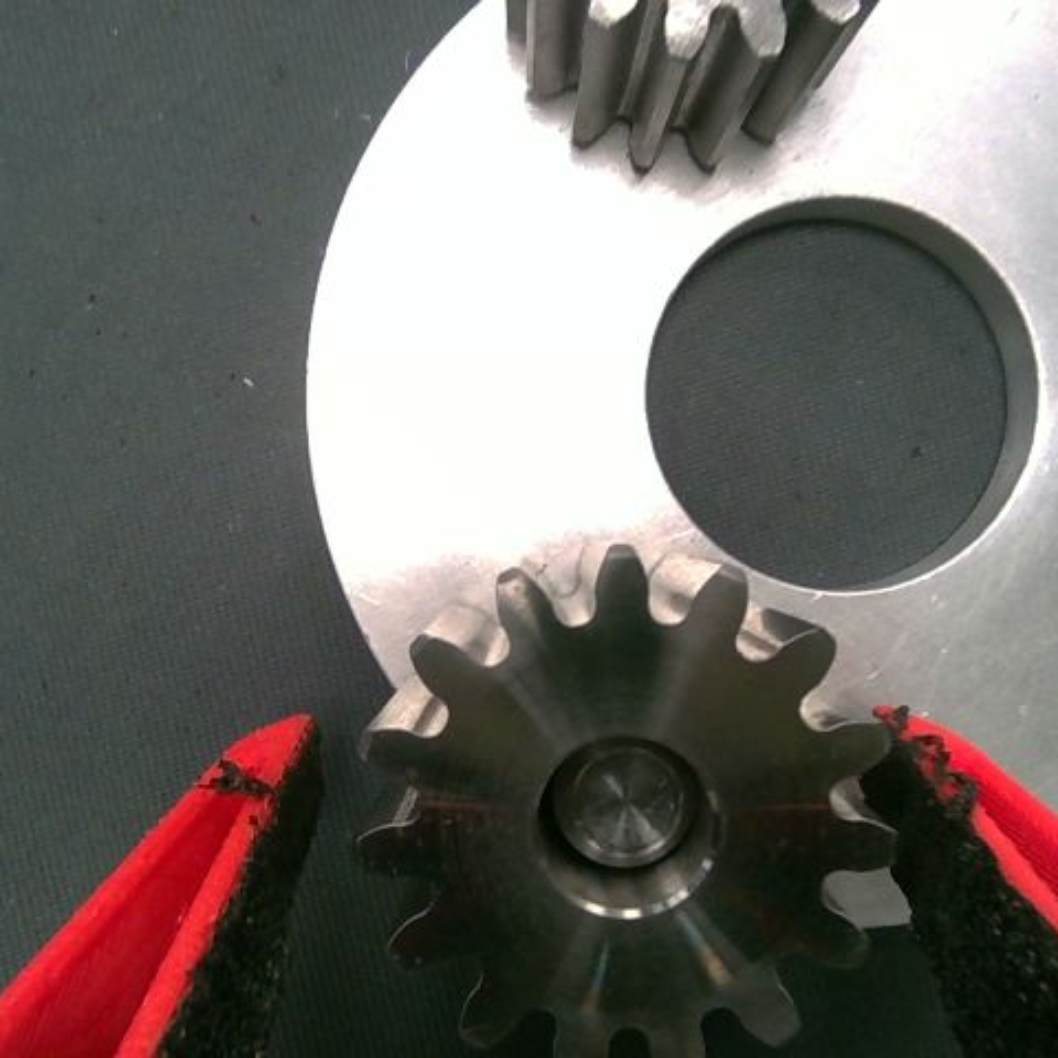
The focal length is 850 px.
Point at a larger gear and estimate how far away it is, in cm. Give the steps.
Location: (622, 818)
Edges: (396, 807), (855, 796)
Size in the image = √((855 - 396)² + (807 - 796)²) = 459 px
True size ≈ 4.4 cm
Distance from the camera = focal length × true size / size in the image = 850 × 4.4 / 459 = 8.1 cm
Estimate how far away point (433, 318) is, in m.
0.112
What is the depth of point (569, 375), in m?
0.113
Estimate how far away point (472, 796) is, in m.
0.078
